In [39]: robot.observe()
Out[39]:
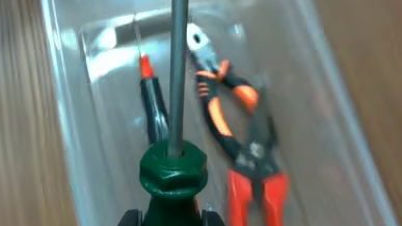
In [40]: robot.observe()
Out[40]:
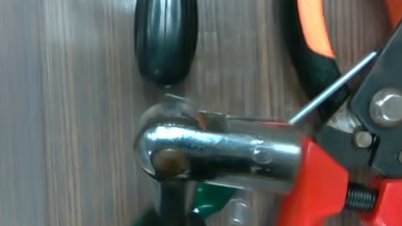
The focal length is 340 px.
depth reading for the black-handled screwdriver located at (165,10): 12 cm.
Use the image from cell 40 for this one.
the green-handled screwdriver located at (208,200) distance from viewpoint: 13 cm.
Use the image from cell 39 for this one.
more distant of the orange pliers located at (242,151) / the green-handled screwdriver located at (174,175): The orange pliers.
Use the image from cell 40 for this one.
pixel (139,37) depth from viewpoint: 12 cm.
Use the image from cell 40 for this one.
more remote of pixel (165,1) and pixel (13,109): Pixel (13,109).
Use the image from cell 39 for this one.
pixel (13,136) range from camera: 28 cm.
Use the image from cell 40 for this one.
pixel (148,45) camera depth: 12 cm.
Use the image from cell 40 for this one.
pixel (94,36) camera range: 14 cm.
